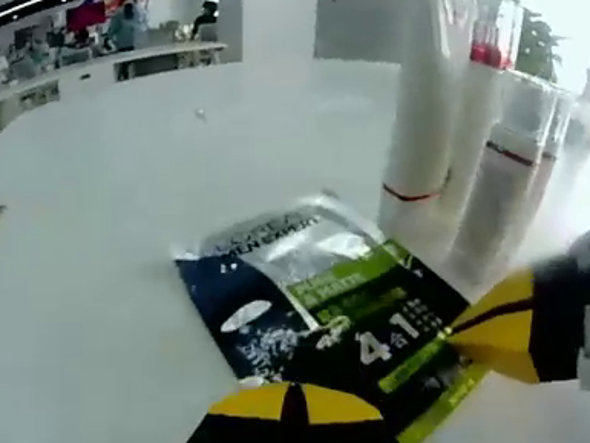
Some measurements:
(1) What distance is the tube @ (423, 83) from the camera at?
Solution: 14.6 cm or so.
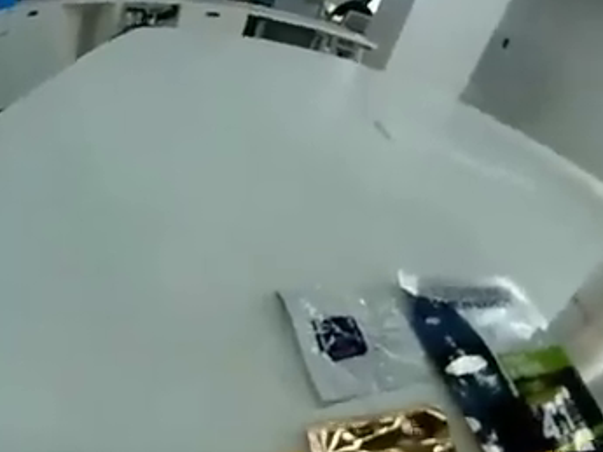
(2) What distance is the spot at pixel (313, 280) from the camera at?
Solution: 19.4 cm or so.
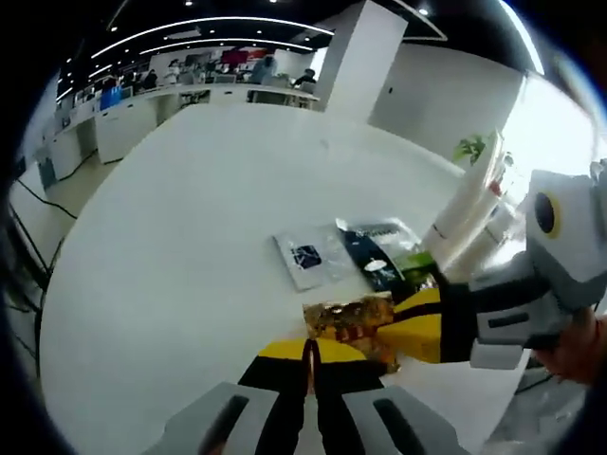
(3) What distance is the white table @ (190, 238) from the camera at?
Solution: 16.0 cm or so.
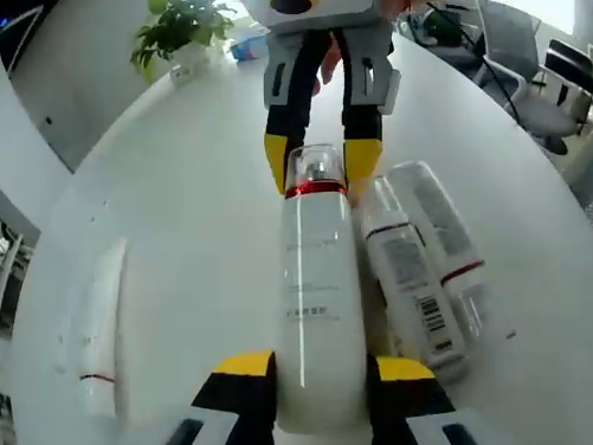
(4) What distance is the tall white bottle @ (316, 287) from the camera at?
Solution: 10.4 cm or so.
